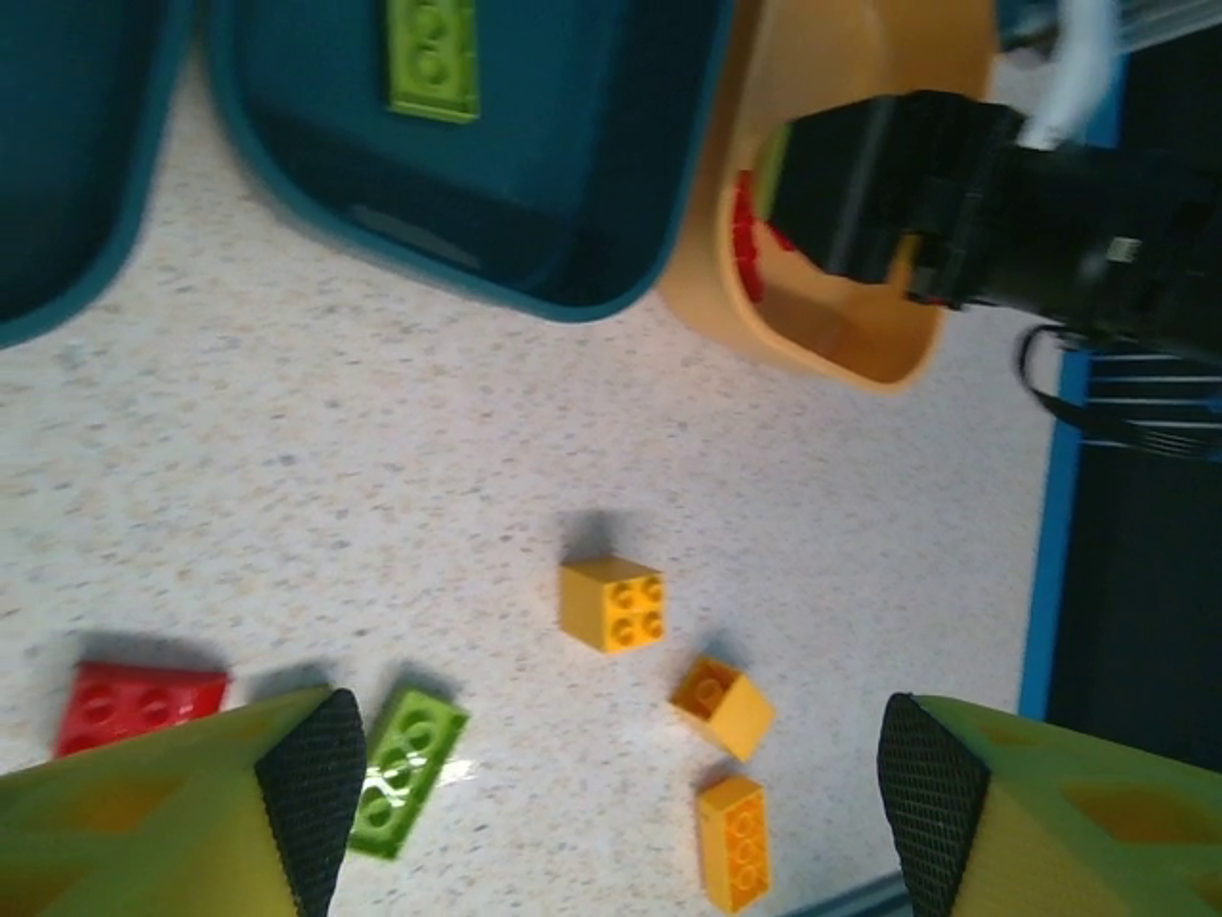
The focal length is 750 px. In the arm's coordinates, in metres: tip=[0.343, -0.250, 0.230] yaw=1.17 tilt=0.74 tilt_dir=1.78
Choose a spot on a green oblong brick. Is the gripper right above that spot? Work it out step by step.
Green oblong brick: pixel (432, 54)
Going straight down, the gripper lands at: (266, 513)
Gap right in the picture ~ 0.060 m
Gap up in the picture ~ 0.170 m
Picture right, in the arm's axes = (cos(yaw), sin(yaw)) = (cos(1.17), sin(1.17)) = (0.390, 0.921)
Picture up, in the arm's axes = (-sin(yaw), cos(yaw)) = (-0.921, 0.390)
Move = gap right * picture right + gap up * picture up = 0.060 * (0.390, 0.921) + 0.170 * (-0.921, 0.390) = (-0.133, 0.122) m
New position = tip + move = (0.343, -0.250) + (-0.133, 0.122) = (0.210, -0.128) m
Length of the move = sqrt((-0.133)**2 + 0.122**2) = 0.180 m
Lined up (within 0.02 m)? 0.180 >= 0.02, so no
